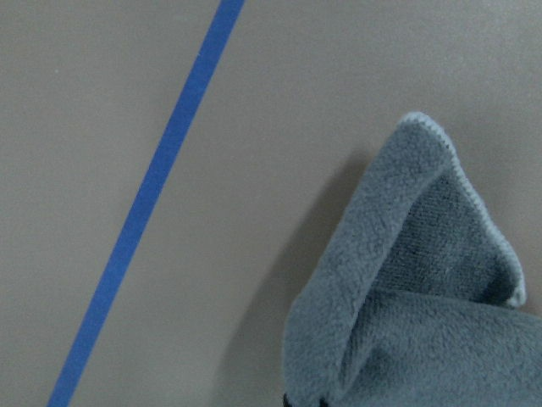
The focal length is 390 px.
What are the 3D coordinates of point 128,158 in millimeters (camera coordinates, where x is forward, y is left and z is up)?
(185, 68, 21)

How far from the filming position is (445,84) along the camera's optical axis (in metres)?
0.175

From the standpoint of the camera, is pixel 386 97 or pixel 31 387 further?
pixel 31 387

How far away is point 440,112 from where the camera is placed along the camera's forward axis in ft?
0.577

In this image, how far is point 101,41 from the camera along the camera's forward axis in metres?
0.181

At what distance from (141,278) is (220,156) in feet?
0.231

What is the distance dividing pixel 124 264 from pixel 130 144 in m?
0.058

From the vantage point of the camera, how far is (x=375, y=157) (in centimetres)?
17.4

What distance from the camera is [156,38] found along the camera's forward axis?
0.180 metres

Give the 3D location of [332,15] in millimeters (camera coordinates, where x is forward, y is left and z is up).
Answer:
(175, -27, 83)

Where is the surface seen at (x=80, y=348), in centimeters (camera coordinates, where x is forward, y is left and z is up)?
(19.4, 9.5, -7.2)

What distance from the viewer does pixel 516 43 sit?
0.173 metres

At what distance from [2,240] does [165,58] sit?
0.393ft

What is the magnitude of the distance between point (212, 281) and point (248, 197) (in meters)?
0.044

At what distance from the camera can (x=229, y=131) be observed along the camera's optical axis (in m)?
0.181

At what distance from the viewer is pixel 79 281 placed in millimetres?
191

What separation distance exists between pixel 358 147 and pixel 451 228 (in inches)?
2.17

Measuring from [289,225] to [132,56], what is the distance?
10.7cm

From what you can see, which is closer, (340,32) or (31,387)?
(340,32)

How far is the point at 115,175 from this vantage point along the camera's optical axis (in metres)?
0.186
